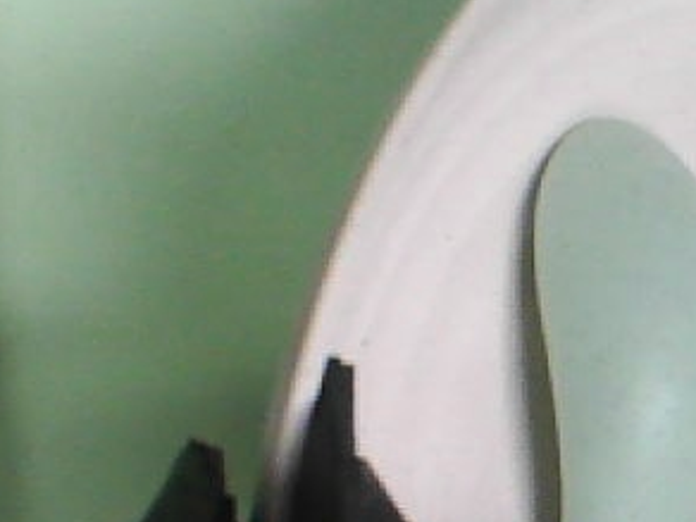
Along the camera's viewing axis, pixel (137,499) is 21.0 centimetres out.
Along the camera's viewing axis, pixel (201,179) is 23.2 centimetres out.
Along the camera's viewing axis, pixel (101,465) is 20.8 centimetres out.
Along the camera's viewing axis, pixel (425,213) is 17.0 centimetres out.
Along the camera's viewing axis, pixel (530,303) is 18.6 centimetres out.
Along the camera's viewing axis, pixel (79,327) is 21.1 centimetres out.
